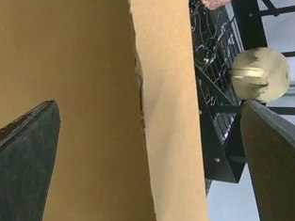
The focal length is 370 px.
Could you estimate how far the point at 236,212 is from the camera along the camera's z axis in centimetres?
66.4

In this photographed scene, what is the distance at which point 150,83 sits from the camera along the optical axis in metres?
0.161

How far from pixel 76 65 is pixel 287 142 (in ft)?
0.531

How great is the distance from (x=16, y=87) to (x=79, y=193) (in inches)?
3.45

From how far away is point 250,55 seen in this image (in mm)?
660

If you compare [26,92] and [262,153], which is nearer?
[262,153]

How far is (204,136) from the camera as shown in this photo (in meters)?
0.529

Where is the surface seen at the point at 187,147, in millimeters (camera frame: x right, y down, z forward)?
(20, 18, 191)

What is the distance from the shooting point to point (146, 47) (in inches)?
6.15

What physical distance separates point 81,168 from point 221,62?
48.1 cm

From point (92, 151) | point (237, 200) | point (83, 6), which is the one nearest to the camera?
point (83, 6)

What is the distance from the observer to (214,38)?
0.660 m

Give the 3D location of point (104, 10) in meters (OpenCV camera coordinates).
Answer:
(-0.026, -0.059, 0.215)

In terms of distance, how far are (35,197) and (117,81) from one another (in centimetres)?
11.2

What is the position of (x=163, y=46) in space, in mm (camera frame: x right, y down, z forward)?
(7, -29, 167)

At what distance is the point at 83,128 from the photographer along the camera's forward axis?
0.247 meters

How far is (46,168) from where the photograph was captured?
13.6cm

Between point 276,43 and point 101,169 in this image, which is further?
point 276,43

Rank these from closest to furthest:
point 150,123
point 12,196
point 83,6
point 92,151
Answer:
1. point 12,196
2. point 150,123
3. point 83,6
4. point 92,151

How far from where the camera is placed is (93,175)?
254mm

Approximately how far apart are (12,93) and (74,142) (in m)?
0.062

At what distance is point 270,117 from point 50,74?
0.165 meters

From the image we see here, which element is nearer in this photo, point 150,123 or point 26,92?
point 150,123
